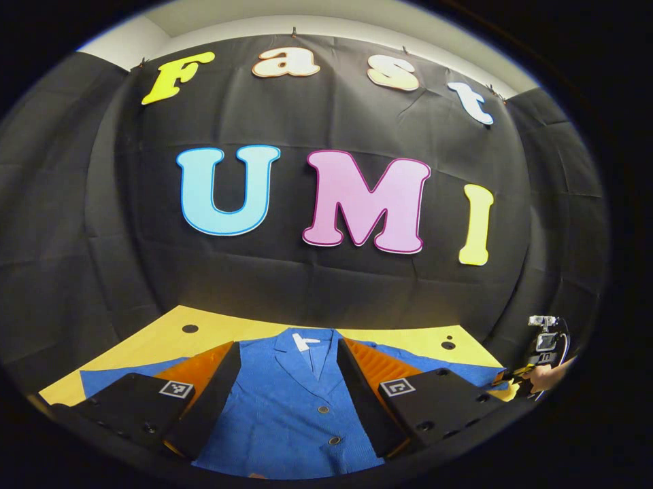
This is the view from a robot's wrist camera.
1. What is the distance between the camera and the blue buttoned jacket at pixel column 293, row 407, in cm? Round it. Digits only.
29
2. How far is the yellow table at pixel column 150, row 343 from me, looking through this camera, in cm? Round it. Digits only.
38
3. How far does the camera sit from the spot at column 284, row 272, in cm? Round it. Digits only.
64
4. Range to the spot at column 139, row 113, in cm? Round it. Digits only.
46
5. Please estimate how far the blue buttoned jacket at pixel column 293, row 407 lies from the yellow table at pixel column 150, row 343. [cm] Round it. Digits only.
43
